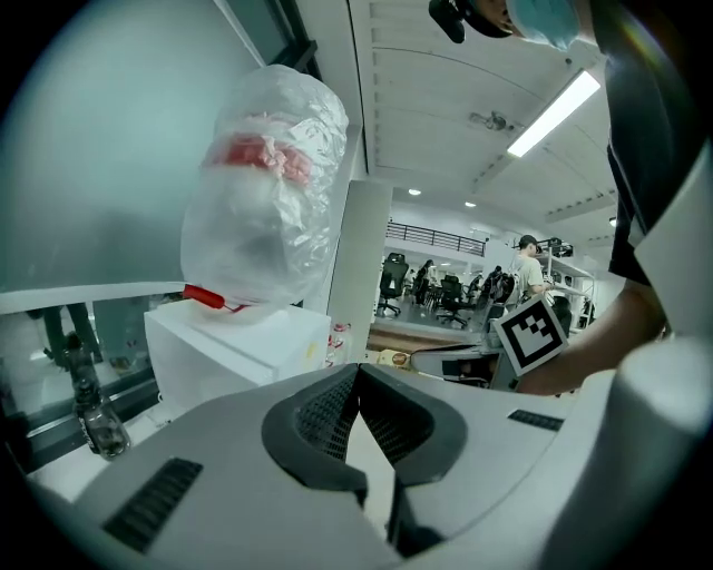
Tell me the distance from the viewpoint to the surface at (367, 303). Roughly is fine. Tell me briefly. The depth of the surface at (367, 303) is 164 centimeters.
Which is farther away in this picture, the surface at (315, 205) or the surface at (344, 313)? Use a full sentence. Of the two, the surface at (315, 205) and the surface at (344, 313), the farther is the surface at (344, 313).
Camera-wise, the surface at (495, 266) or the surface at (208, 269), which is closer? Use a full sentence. The nearer to the camera, of the surface at (495, 266) and the surface at (208, 269), is the surface at (208, 269).
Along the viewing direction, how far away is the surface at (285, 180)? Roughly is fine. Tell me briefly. The depth at the surface at (285, 180) is 21 centimeters.
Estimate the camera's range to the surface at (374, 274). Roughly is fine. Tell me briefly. The depth of the surface at (374, 274) is 163 centimeters.
